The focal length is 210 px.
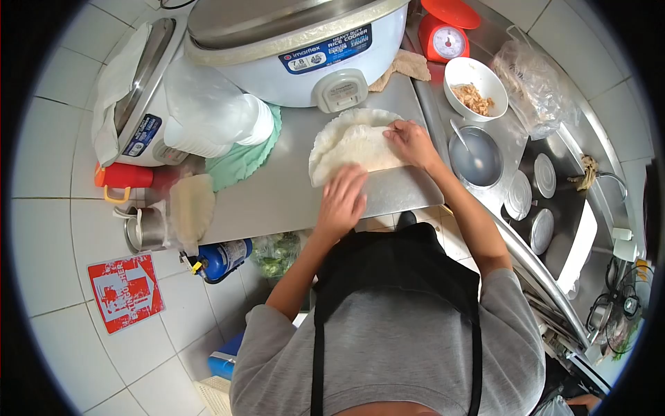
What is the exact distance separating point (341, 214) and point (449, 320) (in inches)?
9.59

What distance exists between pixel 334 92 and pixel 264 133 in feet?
0.637

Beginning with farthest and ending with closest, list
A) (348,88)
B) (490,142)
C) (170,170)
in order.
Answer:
(170,170)
(490,142)
(348,88)

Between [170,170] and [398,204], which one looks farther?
[170,170]

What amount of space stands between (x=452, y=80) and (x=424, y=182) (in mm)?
340

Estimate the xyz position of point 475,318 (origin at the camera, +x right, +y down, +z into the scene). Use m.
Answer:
(0.174, 0.130, 0.199)

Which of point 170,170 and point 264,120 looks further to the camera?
point 170,170

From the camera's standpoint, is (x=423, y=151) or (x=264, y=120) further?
(x=264, y=120)

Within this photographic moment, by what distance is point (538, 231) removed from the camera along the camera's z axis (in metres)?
0.503

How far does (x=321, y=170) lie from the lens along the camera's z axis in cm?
42.3

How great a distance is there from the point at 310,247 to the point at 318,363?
22.2 centimetres

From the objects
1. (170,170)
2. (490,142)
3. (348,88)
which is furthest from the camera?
(170,170)

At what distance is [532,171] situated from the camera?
533 millimetres

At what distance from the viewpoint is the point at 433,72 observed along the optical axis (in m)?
0.409

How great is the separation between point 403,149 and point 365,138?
0.282 ft

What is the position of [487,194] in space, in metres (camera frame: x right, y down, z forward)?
(0.394, -0.050, 0.451)

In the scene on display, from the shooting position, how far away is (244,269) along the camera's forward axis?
1.168m

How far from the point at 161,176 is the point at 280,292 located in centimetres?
65.2

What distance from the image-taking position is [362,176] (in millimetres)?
378

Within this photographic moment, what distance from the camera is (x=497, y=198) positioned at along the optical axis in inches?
17.45

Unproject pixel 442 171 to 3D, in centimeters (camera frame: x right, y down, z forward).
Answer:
(18.3, -7.3, 33.0)

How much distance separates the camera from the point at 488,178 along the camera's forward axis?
1.397 ft

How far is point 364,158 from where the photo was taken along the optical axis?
407 mm
